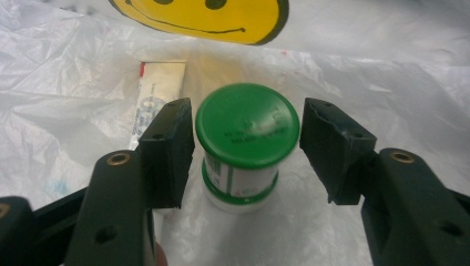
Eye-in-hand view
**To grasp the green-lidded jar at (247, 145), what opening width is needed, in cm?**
Roughly 3.4 cm.

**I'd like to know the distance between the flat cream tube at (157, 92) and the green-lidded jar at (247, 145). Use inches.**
approx 3.3 in

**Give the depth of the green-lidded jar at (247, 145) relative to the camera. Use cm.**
Estimated at 8.6 cm.

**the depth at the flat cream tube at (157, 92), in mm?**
145 mm from the camera.

